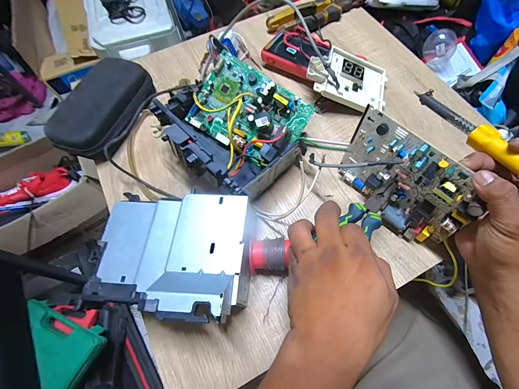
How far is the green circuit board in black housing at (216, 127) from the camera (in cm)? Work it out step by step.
Opposite edges: (153, 99), (277, 179)
Actual span ≈ 21.0 cm
Apparent span = sqrt((277 - 153)^2 + (179 - 99)^2) = 148 px
Focal length ≈ 270 px
Depth = focal length * actual span / apparent span = 270 * 21.0 / 148 = 38.3 cm
